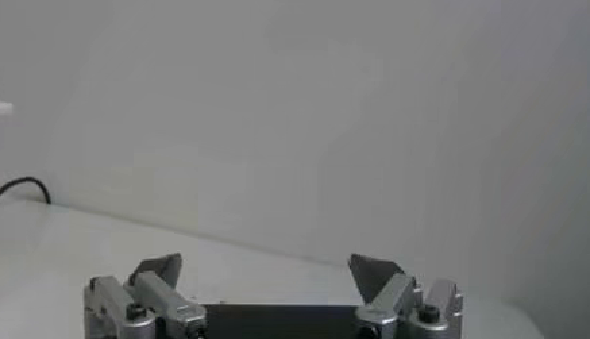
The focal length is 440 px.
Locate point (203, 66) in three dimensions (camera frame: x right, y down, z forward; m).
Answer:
(-0.117, -0.130, 0.550)

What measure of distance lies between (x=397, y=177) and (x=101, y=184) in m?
0.399

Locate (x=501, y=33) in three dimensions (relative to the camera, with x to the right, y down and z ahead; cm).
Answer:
(22.6, -15.0, 50.9)

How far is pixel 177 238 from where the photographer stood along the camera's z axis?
0.580 meters

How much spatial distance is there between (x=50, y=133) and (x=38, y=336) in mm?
344

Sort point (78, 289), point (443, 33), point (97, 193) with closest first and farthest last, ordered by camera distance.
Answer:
point (78, 289) < point (443, 33) < point (97, 193)

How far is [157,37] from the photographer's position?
549 millimetres

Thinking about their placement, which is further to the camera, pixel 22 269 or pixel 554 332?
pixel 554 332

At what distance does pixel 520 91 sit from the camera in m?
0.520

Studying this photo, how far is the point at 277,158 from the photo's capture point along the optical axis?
0.565 metres

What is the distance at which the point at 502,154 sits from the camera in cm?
53.8

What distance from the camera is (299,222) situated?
58.0cm

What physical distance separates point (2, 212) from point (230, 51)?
0.373 m

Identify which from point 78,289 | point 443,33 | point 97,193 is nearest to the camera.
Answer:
point 78,289

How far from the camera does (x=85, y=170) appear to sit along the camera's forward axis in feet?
1.961

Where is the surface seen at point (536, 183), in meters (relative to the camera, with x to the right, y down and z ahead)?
(0.276, 0.015, 0.541)

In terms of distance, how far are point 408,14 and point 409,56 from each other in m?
0.047

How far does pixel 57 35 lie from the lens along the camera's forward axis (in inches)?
22.18

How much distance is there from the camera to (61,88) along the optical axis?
577 millimetres

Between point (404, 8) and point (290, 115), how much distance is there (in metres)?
0.177

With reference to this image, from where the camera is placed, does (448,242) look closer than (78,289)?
No

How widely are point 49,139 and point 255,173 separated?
304 mm
